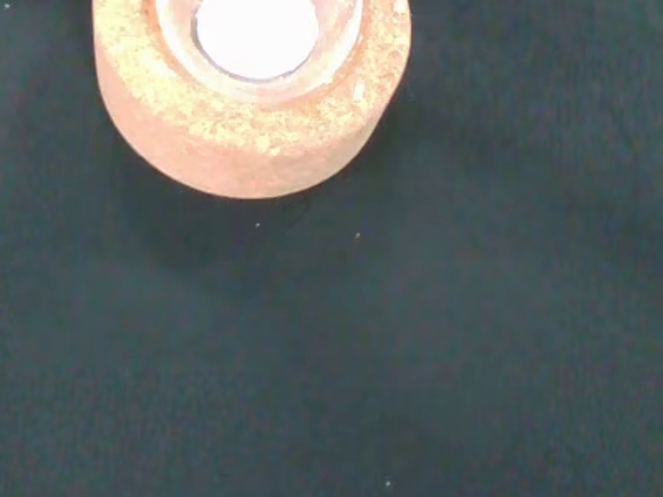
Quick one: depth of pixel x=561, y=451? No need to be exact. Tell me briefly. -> It's about 26 centimeters away.
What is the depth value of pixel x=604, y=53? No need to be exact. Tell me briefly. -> Roughly 30 centimeters from the viewpoint.
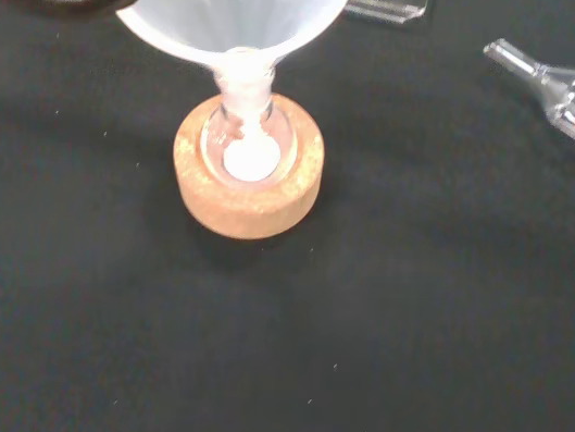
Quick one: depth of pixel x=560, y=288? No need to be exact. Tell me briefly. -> It's about 35 centimeters away.
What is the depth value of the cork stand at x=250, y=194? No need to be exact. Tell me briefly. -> Roughly 34 centimeters from the viewpoint.
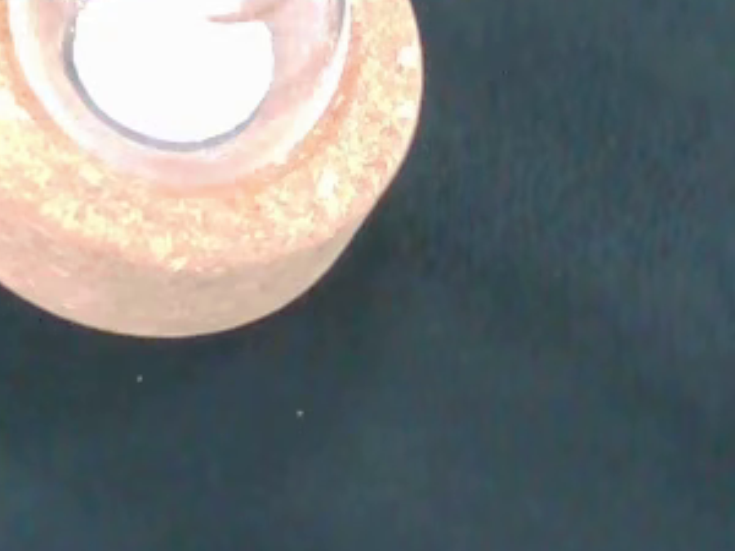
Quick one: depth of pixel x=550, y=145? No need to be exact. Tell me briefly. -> It's about 28 centimeters away.
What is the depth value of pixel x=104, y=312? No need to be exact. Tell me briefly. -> Roughly 23 centimeters from the viewpoint.
